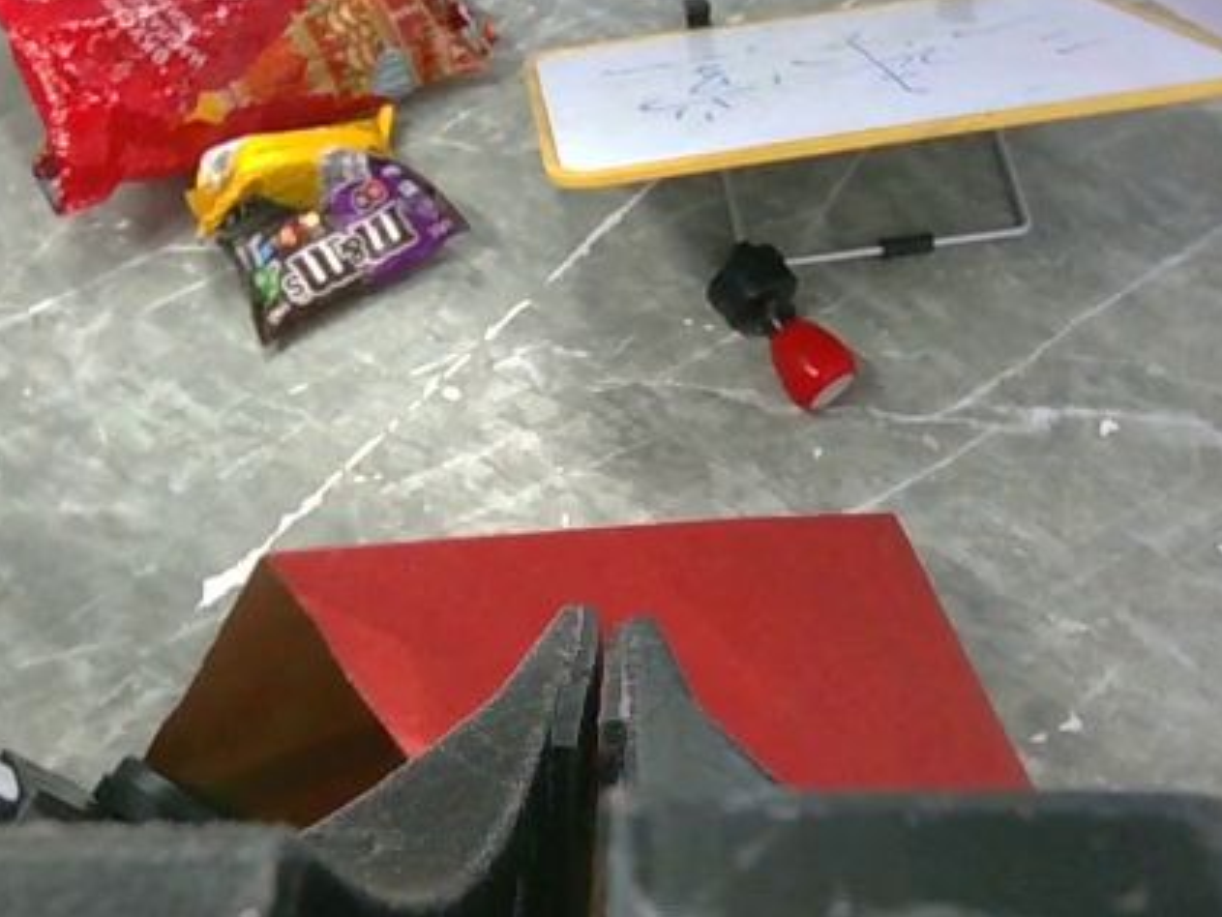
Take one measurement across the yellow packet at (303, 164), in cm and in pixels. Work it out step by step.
Real size ≈ 10.3 cm
Endpoints: (187, 196), (389, 141)
Apparent size = √((389 − 187)² + (196 − 141)²) = 209 px
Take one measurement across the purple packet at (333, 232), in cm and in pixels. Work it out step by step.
Real size ≈ 10.2 cm
Endpoints: (242, 280), (427, 183)
Apparent size = √((427 − 242)² + (280 − 183)²) = 209 px
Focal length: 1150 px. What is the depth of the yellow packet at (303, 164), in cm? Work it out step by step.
Distance = focal length × real size ÷ apparent size = 1150 × 10.3 ÷ 209 = 56.7 cm
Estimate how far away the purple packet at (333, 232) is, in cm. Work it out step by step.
Distance = focal length × real size ÷ apparent size = 1150 × 10.2 ÷ 209 = 56.1 cm
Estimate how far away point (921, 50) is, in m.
0.53
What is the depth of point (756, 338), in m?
0.56
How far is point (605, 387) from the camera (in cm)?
55.3
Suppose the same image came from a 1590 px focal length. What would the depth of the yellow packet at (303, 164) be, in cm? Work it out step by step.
Distance = focal length × real size ÷ apparent size = 1590 × 10.3 ÷ 209 = 78.4 cm
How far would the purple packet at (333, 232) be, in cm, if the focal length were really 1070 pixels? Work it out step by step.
Distance = focal length × real size ÷ apparent size = 1070 × 10.2 ÷ 209 = 52.2 cm
